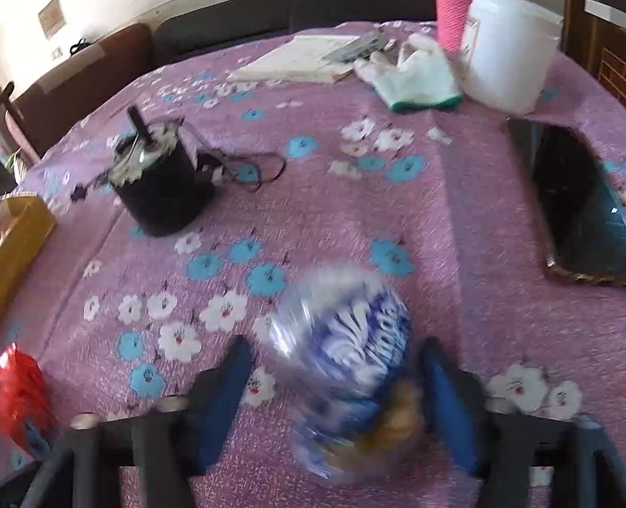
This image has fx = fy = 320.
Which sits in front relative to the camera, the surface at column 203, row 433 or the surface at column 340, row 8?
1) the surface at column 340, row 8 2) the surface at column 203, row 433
2
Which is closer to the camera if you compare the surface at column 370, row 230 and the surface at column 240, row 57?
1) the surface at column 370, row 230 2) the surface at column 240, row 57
1
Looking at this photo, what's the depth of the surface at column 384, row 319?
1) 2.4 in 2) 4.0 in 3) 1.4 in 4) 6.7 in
2
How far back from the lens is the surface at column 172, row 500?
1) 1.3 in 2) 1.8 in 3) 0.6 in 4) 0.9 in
2
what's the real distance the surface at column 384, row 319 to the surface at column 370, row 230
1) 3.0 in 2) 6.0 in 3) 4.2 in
1
